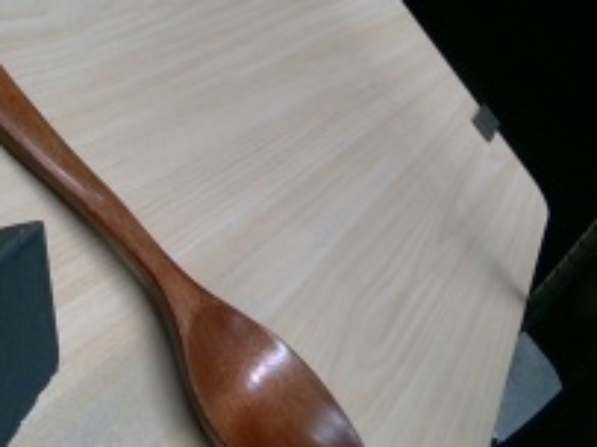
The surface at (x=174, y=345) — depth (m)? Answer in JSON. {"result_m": 0.168}
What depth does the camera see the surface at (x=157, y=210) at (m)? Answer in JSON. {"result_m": 0.197}
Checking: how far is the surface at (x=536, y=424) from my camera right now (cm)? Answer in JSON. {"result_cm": 47.0}
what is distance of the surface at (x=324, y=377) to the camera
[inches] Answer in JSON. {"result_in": 8.4}
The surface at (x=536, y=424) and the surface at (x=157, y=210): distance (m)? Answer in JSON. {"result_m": 0.381}
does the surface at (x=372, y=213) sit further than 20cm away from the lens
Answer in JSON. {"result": true}
